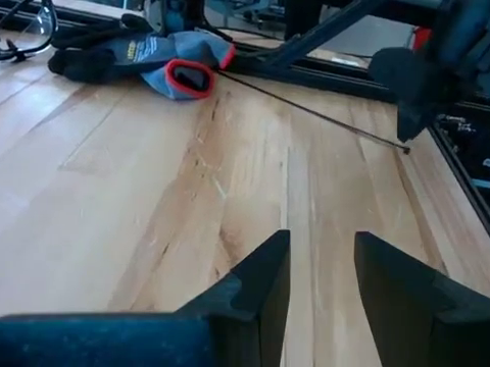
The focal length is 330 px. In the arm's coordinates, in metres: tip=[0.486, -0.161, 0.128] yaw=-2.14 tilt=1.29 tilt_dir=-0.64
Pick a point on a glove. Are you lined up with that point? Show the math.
Glove: pixel (173, 61)
Spot straight below the gripper: below the picture
Gap right in the picture ≈ -0.133 m
Gap up in the picture ≈ 0.292 m
Picture right, in the arm's axes = (cos(yaw), sin(yaw)) = (cos(-2.14), sin(-2.14)) = (-0.539, -0.842)
Picture up, in the arm's axes = (-sin(yaw), cos(yaw)) = (0.842, -0.539)
Move = gap right × picture right + gap up × picture up = -0.133 × (-0.539, -0.842) + 0.292 × (0.842, -0.539) = (0.318, -0.045) m
Target = tip + move = (0.486, -0.161) + (0.318, -0.045) = (0.804, -0.206) m
Length of the move = √(0.318² + (-0.045)²) = 0.321 m
Lined up (within 0.02 m)? 0.321 ≥ 0.02, so no
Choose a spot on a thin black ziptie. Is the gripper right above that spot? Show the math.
Thin black ziptie: pixel (311, 112)
Spot straight below the gripper: below the picture
Gap right in the picture ≈ 0.036 m
Gap up in the picture ≈ 0.334 m
Picture right, in the arm's axes = (cos(yaw), sin(yaw)) = (cos(-2.14), sin(-2.14)) = (-0.539, -0.842)
Picture up, in the arm's axes = (-sin(yaw), cos(yaw)) = (0.842, -0.539)
Move = gap right × picture right + gap up × picture up = 0.036 × (-0.539, -0.842) + 0.334 × (0.842, -0.539) = (0.262, -0.210) m
Target = tip + move = (0.486, -0.161) + (0.262, -0.210) = (0.748, -0.371) m
Length of the move = √(0.262² + (-0.210)²) = 0.336 m
Lined up (within 0.02 m)? 0.336 ≥ 0.02, so no
